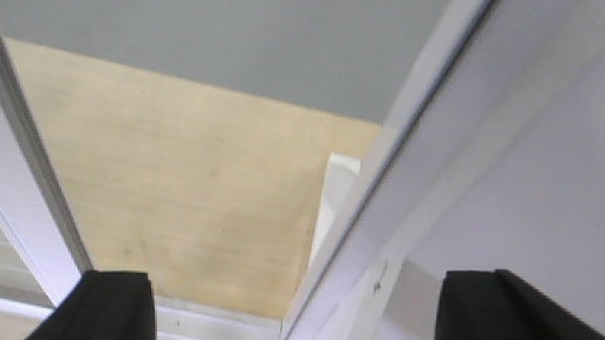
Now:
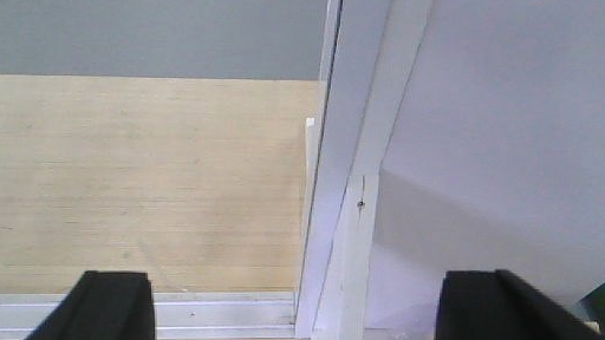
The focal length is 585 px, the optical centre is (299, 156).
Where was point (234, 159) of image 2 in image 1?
[250, 178]
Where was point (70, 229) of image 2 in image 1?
[79, 213]
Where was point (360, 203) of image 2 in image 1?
[377, 286]
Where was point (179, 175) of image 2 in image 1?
[194, 182]
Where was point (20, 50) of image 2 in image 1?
[66, 23]
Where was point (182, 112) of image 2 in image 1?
[210, 120]
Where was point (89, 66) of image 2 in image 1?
[129, 53]
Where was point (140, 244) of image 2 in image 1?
[142, 243]
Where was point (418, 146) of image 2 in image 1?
[446, 245]
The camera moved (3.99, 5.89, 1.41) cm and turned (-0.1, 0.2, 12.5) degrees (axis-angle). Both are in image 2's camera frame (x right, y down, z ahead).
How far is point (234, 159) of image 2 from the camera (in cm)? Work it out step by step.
In image 1: (250, 178)
Lens distortion: small
Corrected for the turn = (250, 178) rotated by (0.1, -0.2, -12.5) degrees = (254, 187)
Shift in y = 187 - 159 = 28 px
Pixels from centre = 187 - 156 = 31 px
Depth = (focal length * move down - pixels from centre * move ahead) / shift = (585 * 5.89 - 31 * 1.41) / 28 = (3445.65 - 43.71) / 28 = 3401.94 / 28 = 121.5 cm
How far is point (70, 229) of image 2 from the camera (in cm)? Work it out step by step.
In image 1: (79, 213)
Lens distortion: small
Corrected for the turn = (79, 213) rotated by (0.1, -0.2, -12.5) degrees = (94, 259)
Shift in y = 259 - 229 = 30 px
Pixels from centre = 259 - 156 = 103 px
Depth = (focal length * move down - pixels from centre * move ahead) / shift = (585 * 5.89 - 103 * 1.41) / 30 = (3445.65 - 145.23) / 30 = 3300.42 / 30 = 110.0 cm
